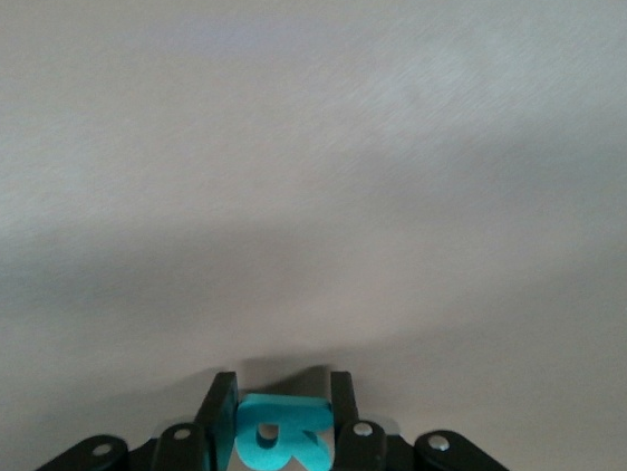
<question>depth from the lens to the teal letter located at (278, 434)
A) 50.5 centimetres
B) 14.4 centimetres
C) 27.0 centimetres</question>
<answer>B</answer>
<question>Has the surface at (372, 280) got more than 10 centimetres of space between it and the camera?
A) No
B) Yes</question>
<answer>B</answer>
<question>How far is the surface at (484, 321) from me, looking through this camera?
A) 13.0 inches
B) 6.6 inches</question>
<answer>B</answer>
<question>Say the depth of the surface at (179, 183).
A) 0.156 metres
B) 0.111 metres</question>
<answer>A</answer>
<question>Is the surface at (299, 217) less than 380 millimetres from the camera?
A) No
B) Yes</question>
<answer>B</answer>
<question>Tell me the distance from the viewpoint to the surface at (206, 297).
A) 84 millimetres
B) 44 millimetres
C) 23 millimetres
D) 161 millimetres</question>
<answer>D</answer>
